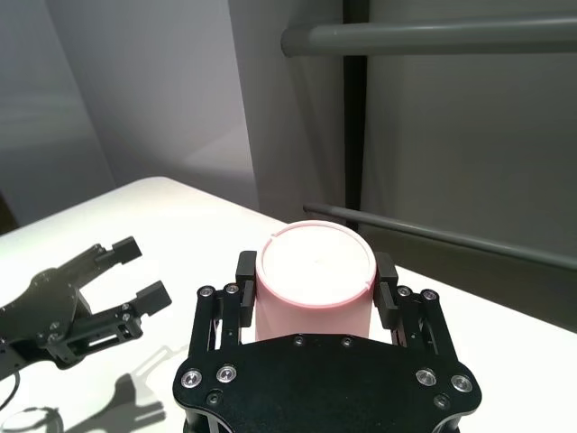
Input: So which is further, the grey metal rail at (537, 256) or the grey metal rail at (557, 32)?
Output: grey metal rail at (537, 256)
